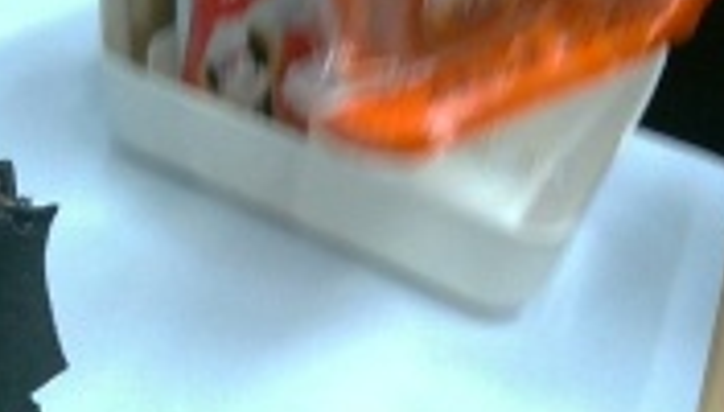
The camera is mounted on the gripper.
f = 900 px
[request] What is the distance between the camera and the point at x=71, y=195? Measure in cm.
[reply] 38.9 cm
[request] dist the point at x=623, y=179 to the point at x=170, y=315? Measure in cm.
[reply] 26.6 cm
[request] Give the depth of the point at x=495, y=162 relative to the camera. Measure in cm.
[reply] 46.8 cm
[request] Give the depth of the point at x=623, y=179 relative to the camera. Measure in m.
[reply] 0.488 m
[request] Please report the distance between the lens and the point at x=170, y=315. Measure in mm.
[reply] 345 mm
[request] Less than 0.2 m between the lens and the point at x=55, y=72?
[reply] no
